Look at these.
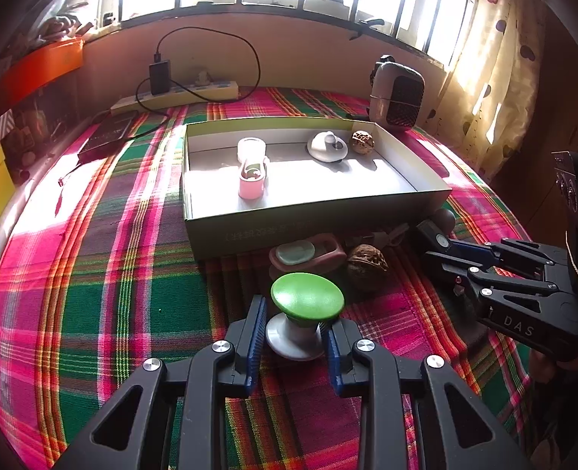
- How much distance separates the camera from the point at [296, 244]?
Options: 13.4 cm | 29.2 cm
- 13.4 cm
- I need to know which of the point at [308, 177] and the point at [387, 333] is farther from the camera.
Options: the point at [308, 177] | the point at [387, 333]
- the point at [308, 177]
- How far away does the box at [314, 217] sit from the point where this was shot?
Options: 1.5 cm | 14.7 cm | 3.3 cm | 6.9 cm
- 14.7 cm
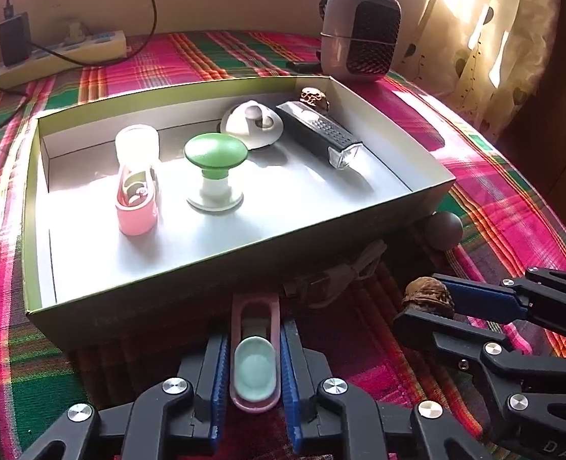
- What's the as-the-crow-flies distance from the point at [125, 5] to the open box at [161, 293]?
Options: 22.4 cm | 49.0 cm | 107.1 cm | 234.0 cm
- 49.0 cm
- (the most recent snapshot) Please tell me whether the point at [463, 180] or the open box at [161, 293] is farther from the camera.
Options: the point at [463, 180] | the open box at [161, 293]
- the point at [463, 180]
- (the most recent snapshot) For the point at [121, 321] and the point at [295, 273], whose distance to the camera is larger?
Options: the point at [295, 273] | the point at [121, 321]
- the point at [295, 273]
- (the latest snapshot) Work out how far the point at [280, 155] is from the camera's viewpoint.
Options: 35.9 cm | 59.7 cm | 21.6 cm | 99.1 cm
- 21.6 cm
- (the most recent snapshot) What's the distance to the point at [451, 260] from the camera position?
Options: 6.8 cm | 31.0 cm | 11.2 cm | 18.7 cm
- 18.7 cm
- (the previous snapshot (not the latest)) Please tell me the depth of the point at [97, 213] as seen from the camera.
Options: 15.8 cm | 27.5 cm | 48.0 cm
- 15.8 cm
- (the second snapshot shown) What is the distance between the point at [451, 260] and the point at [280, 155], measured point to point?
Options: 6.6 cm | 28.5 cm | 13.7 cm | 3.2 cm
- 13.7 cm
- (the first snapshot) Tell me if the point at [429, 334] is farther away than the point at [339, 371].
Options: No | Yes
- Yes
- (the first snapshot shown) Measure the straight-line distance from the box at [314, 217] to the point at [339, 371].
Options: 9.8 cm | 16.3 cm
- 9.8 cm
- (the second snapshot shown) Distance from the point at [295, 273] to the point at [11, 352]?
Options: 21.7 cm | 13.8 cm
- 13.8 cm
